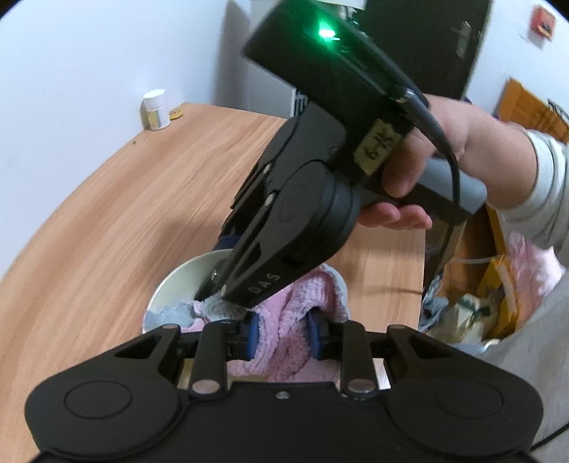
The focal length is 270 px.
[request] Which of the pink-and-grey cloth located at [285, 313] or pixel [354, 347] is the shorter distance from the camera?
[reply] pixel [354, 347]
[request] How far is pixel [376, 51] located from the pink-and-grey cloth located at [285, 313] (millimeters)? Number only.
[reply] 122
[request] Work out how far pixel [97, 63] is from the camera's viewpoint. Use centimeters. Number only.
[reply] 25.2
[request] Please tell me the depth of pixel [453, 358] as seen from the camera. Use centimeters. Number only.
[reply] 6.1
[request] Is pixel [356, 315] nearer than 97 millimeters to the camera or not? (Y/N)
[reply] N
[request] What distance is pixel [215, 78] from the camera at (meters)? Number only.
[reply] 0.551
